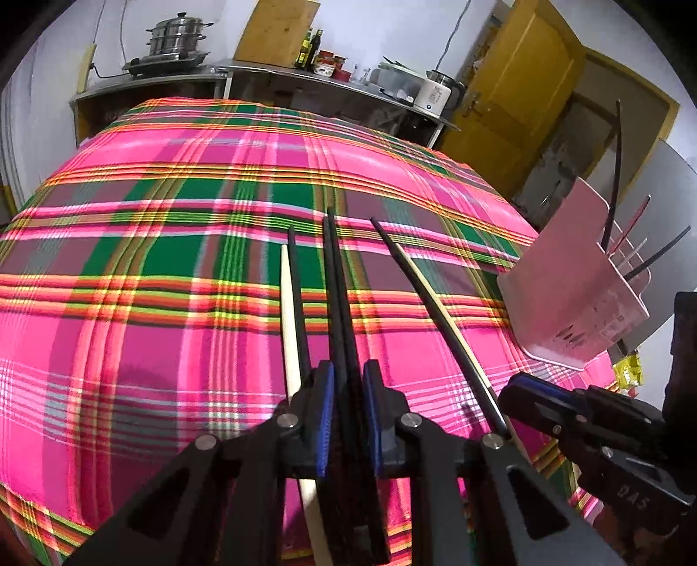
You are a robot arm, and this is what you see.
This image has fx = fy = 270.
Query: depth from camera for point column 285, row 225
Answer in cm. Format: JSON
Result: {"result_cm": 18.1}
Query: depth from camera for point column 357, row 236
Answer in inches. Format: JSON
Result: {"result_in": 7.9}
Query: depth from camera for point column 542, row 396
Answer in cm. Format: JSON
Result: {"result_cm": 10.1}
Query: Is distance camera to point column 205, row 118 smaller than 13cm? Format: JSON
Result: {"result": false}
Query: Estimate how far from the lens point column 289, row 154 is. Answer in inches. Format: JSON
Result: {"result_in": 9.7}
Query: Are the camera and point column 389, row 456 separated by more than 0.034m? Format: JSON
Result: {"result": true}
